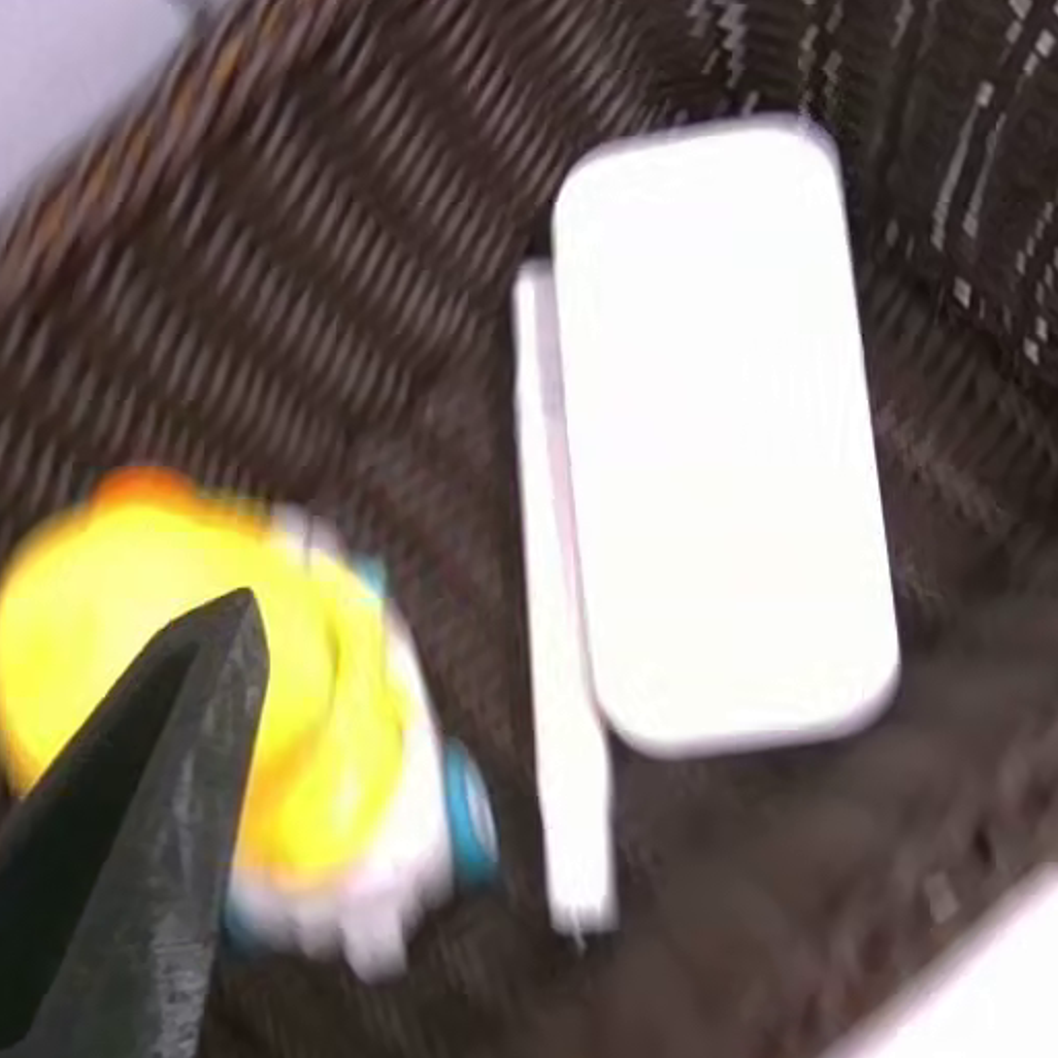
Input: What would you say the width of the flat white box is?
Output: ~6.1 cm.
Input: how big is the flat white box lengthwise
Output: ~13.2 cm.
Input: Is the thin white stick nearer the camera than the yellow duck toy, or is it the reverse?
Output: The yellow duck toy.
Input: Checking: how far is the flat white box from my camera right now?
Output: ~26.8 cm.
